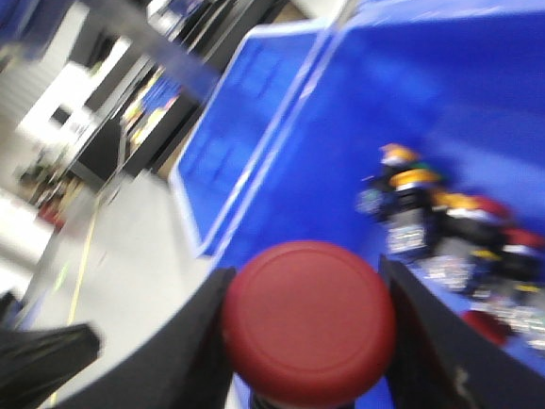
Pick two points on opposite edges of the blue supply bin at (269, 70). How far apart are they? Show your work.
Actual span ≈ 33.3 cm
Opposite edges: (185, 225), (295, 23)
Apparent span = √((295 − 185)² + (225 − 23)²) = 230 px
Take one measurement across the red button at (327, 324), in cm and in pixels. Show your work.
Actual span ≈ 3.4 cm
Opposite edges: (222, 324), (394, 324)
Apparent span = 394 − 222 = 172 px
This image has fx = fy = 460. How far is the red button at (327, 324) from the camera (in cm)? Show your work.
Depth = focal length × actual span / apparent span = 460 × 3.4 / 172 = 9.1 cm
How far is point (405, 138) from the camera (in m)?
0.545
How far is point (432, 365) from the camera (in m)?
0.076
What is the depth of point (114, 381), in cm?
6.9
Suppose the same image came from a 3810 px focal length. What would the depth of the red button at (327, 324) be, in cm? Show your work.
Depth = focal length × actual span / apparent span = 3810 × 3.4 / 172 = 75.3 cm
